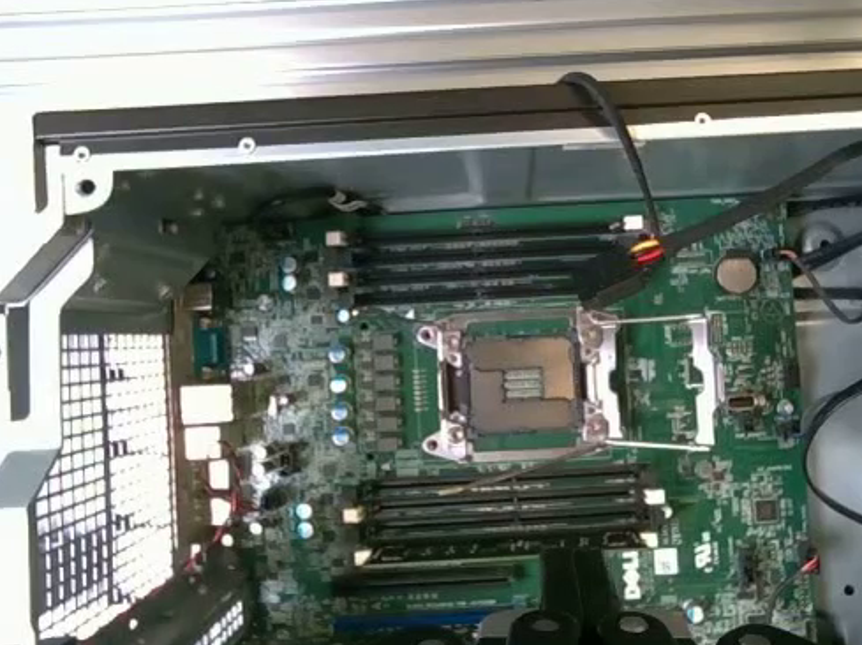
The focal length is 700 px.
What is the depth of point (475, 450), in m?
0.356
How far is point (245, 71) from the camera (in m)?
0.382
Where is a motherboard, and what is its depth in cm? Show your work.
Pixel: (445, 422)
Edge pixels: (233, 434), (797, 422)
Size in the image = sqrt((797 - 233)^2 + (434 - 422)^2) = 564 px
Real size: about 28.8 cm
Distance = focal length * real size / size in the image = 700 * 28.8 / 564 = 35.7 cm
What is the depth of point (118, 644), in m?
0.264
